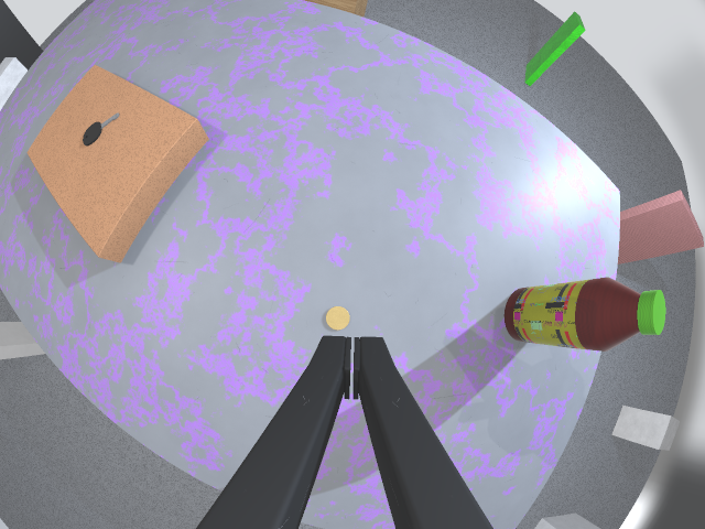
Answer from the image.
[INFO] required lateral move for the bottle @ [584, 314]: right
[INFO] the box @ [117, 161] offset from the fingertips along pointing direction: 11.9cm
[INFO] Up or down in image to aim the fingers at the surface at [115, 367]: down
[INFO] the surface at [115, 367] axial distance ahead of gripper: 7.6cm
[INFO] side shift to align with the box @ [117, 161]: 22.1cm to the left
[INFO] Image up/down needed from the tool axis for the key @ [96, 130]: up
[INFO] the coin @ [337, 317] from gripper fingertips: 13.9cm
[INFO] fingertip line-up move for the surface at [535, 412]: 20.9cm to the right, then 17.5cm down
